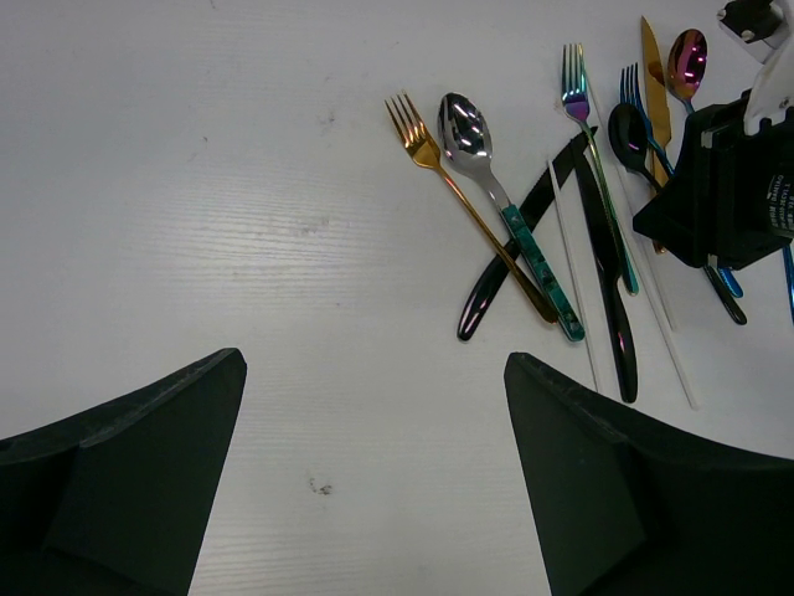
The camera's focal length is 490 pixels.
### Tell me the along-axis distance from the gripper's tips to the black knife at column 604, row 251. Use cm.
20 centimeters.

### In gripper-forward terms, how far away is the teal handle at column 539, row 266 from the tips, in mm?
172 millimeters.

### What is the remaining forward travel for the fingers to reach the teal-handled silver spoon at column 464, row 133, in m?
0.25 meters.

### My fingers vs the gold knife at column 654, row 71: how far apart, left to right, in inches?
9 inches right.

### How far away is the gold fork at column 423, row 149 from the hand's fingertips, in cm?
27 centimeters.

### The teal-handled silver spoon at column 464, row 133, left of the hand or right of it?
Right.

